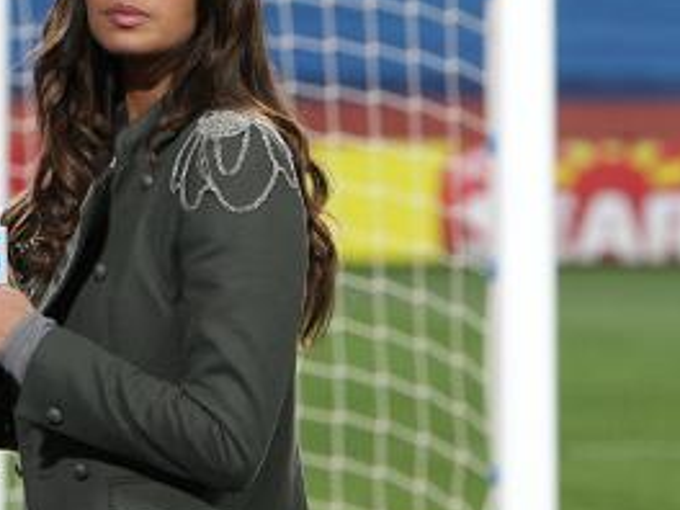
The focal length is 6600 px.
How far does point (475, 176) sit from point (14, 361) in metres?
34.7

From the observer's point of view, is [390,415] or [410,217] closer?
[390,415]

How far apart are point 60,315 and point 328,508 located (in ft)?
45.9

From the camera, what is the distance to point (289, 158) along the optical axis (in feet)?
22.7

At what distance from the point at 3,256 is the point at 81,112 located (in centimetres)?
44

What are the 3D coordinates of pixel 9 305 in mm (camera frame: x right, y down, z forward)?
(-341, 52, 6806)

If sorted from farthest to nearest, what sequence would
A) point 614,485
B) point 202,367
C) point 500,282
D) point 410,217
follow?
point 410,217, point 614,485, point 500,282, point 202,367

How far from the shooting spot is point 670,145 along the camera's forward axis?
46069 mm

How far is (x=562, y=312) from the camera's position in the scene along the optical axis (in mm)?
38171

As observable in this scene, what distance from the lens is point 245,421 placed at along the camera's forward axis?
22.1ft

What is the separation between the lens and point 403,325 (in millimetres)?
35529

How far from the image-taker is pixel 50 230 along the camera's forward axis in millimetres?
7385

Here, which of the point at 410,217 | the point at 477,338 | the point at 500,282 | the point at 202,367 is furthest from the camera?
the point at 410,217

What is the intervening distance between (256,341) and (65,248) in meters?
0.69

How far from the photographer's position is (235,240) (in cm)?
676

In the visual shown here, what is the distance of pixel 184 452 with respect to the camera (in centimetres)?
672

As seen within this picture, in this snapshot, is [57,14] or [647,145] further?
[647,145]

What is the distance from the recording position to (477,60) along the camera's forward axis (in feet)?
173

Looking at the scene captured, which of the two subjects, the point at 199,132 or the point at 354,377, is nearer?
the point at 199,132

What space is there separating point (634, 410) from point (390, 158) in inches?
528

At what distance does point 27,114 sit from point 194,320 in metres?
26.6

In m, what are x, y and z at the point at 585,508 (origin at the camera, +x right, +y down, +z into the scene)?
(0.85, 0.88, 22.94)

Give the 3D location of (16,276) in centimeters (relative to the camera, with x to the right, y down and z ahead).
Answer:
(-37, 2, 750)
